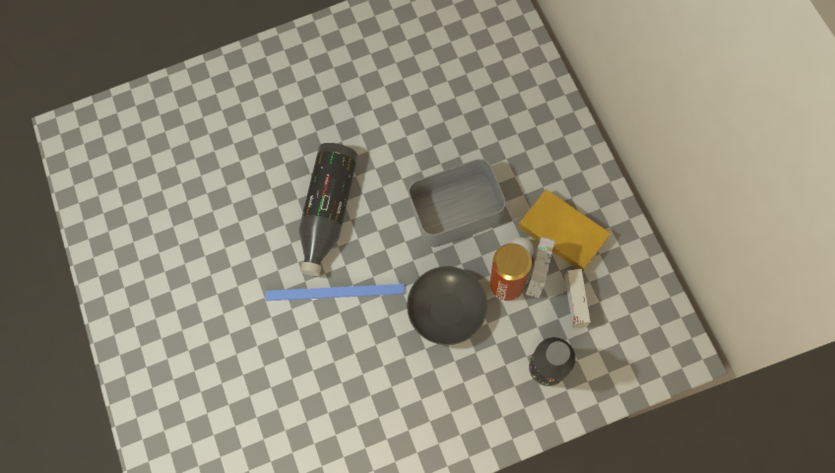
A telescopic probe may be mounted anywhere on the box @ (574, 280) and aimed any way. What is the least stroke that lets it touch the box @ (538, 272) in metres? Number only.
0.030

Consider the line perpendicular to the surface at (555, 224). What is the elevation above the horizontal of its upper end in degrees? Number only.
90

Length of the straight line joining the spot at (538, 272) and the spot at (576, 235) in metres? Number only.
0.117

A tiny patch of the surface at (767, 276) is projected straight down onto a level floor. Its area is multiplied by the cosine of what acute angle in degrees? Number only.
90

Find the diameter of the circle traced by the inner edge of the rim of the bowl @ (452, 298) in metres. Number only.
0.116

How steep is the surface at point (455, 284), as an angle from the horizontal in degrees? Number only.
33

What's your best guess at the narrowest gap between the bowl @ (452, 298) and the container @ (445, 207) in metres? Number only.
0.042

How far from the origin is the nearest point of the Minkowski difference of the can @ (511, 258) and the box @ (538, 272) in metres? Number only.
0.005

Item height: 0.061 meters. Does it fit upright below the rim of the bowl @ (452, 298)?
Nope.

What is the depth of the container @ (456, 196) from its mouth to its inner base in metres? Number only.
0.058

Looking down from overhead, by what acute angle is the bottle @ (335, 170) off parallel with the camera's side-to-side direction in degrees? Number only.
79

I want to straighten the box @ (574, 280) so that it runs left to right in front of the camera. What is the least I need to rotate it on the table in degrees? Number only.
84

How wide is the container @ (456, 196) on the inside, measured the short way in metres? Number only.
0.090

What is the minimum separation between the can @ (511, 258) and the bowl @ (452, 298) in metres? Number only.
0.013

